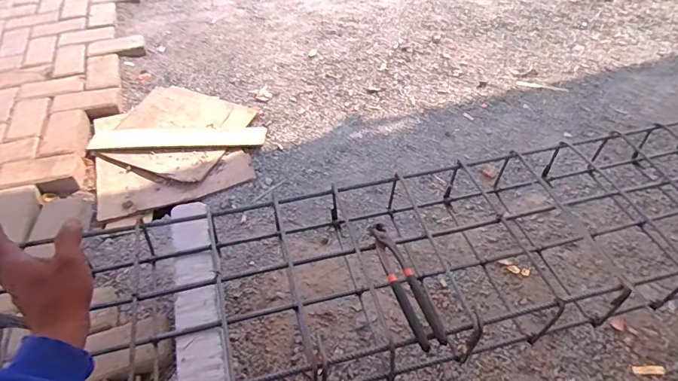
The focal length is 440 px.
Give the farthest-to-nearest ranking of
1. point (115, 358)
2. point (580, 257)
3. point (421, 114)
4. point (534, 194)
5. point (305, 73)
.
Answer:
point (305, 73), point (421, 114), point (534, 194), point (580, 257), point (115, 358)

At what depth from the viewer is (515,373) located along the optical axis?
0.901m

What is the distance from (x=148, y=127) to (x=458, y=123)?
97.5 cm

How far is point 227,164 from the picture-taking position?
4.274ft

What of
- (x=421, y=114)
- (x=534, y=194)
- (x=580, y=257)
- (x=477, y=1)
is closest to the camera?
(x=580, y=257)

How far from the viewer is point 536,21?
6.206 feet

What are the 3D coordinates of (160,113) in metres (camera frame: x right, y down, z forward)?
(-0.565, -0.244, 1.396)

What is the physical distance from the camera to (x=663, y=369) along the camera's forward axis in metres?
0.909

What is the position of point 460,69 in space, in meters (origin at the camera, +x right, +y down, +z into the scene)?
(0.457, -0.454, 1.658)

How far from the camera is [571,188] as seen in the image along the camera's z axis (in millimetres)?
1243

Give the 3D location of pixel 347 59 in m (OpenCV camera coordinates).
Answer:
(0.034, -0.510, 1.723)

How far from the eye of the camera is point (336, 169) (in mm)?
1301

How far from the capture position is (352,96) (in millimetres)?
1558

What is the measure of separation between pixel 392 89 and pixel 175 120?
0.747 meters

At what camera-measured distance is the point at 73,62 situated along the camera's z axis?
4.895 feet

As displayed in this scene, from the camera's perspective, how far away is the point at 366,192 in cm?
123.9

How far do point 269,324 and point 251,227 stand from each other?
27.9 cm

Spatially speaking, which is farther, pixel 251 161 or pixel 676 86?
pixel 676 86

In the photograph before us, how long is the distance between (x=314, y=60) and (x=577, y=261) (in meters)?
1.161

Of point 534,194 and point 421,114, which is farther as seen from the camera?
point 421,114

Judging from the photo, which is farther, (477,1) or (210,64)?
(477,1)

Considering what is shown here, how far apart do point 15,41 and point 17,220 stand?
2.626 ft

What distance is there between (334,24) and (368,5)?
0.263 metres
